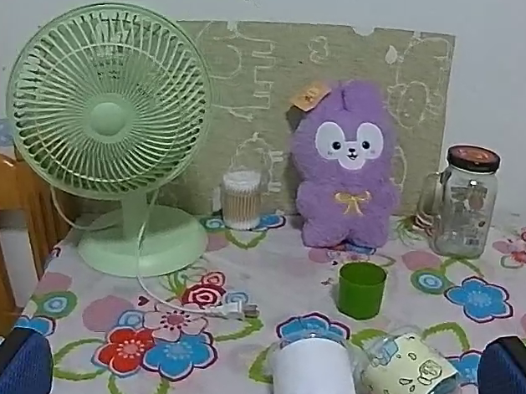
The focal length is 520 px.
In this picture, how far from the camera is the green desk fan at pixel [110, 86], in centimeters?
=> About 49 centimeters from the camera.
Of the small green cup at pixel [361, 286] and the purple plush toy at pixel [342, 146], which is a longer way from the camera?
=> The farther one is the purple plush toy.
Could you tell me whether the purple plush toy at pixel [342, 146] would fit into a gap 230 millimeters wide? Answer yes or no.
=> yes
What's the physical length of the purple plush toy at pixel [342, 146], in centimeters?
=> I'd say 22 centimeters.
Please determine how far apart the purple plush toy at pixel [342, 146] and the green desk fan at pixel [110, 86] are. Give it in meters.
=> It comes to 0.32 meters.
